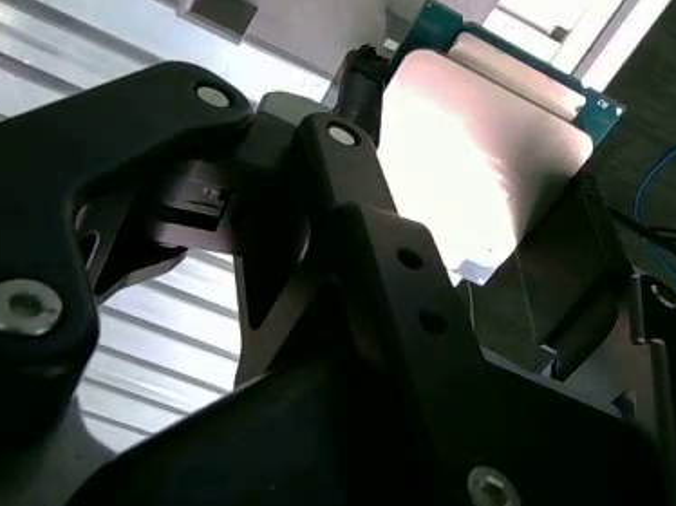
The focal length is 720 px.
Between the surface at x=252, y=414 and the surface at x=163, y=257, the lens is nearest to the surface at x=252, y=414.
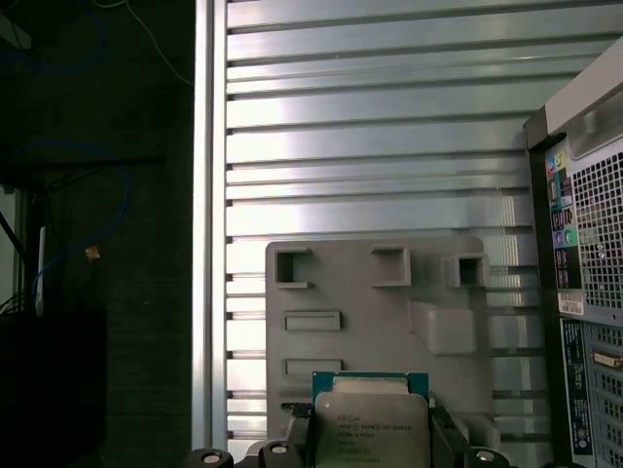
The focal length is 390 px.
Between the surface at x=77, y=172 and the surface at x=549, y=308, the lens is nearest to the surface at x=549, y=308.
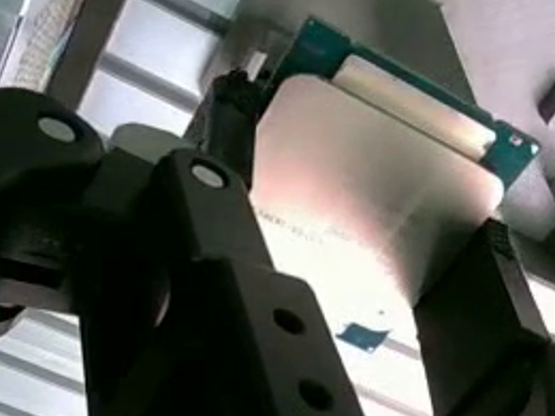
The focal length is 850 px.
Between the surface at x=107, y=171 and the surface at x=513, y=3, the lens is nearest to the surface at x=107, y=171.
